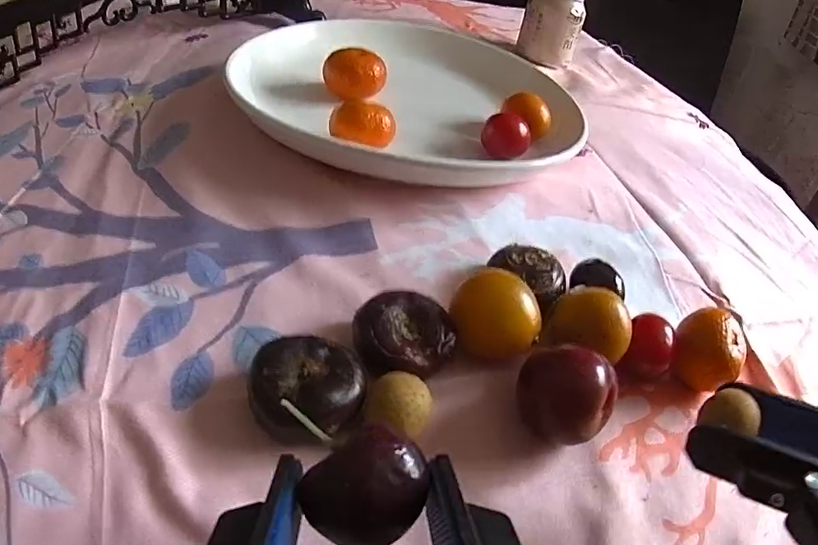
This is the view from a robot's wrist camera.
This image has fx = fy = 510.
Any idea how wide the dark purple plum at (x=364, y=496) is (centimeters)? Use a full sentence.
The physical width of the dark purple plum at (x=364, y=496) comes out to 3.1 centimeters.
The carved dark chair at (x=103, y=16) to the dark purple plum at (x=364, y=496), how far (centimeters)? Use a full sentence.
The dark purple plum at (x=364, y=496) lies at a distance from the carved dark chair of about 50.0 centimeters.
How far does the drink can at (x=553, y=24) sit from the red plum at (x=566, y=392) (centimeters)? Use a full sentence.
Between the red plum at (x=566, y=392) and the drink can, the distance is 45.9 centimeters.
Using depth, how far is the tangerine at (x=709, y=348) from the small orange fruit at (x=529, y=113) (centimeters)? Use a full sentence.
A straight line from the tangerine to the small orange fruit would be 19.8 centimeters long.
